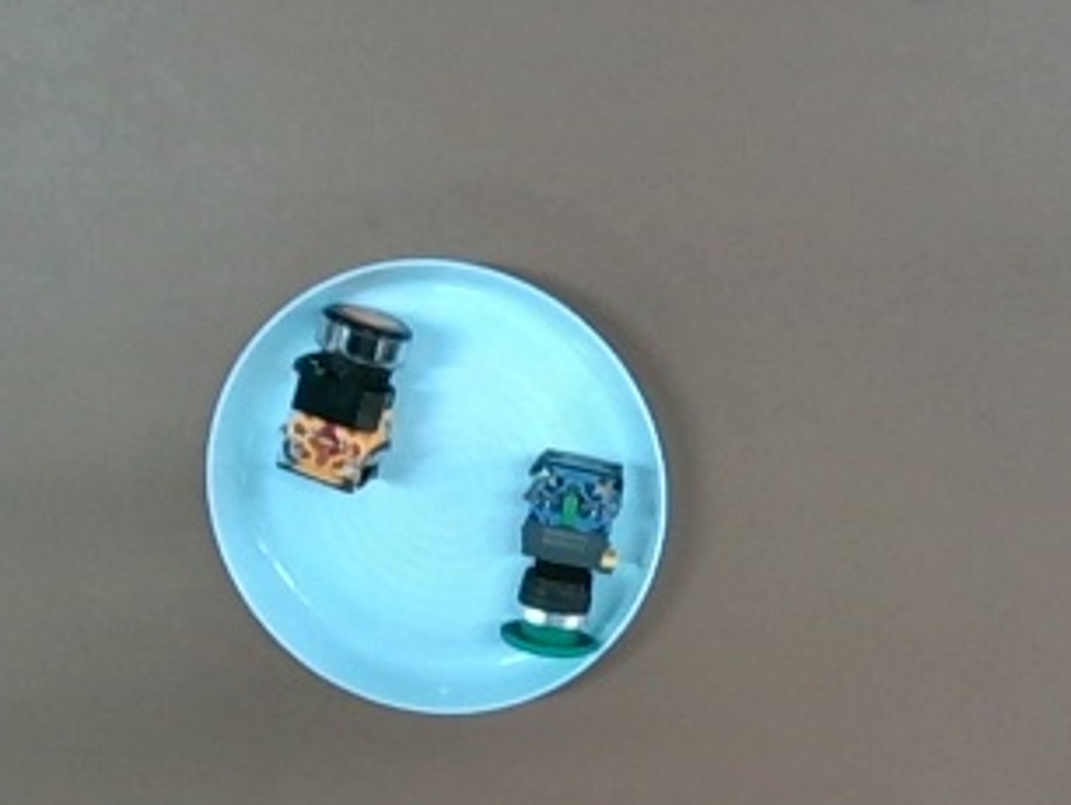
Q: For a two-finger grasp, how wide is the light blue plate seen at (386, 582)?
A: Maybe 7.2 inches.
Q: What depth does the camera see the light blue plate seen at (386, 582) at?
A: 22.1 inches, roughly.
